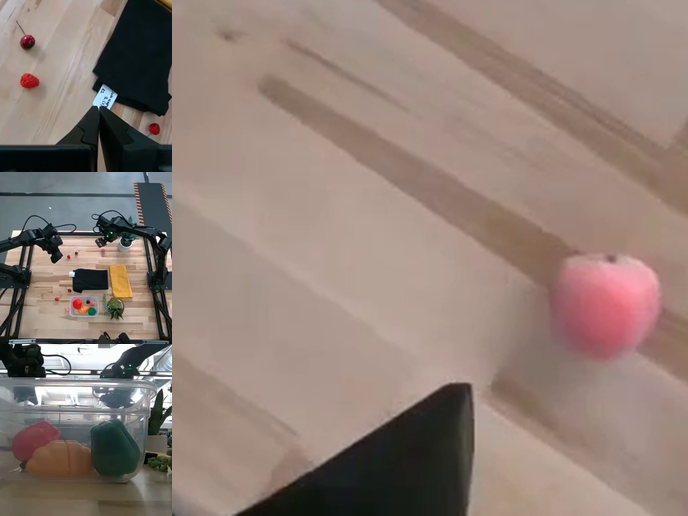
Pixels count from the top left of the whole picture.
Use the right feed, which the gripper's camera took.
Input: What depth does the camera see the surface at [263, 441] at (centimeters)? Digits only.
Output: 25.0
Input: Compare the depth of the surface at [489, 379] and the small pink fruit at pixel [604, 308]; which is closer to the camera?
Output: small pink fruit at pixel [604, 308]
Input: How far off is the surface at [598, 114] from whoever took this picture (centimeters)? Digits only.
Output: 21.0
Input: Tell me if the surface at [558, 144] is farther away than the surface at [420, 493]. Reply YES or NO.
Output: YES
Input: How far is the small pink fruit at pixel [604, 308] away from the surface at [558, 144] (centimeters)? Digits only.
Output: 5.5
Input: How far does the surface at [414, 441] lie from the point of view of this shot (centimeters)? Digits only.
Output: 8.4
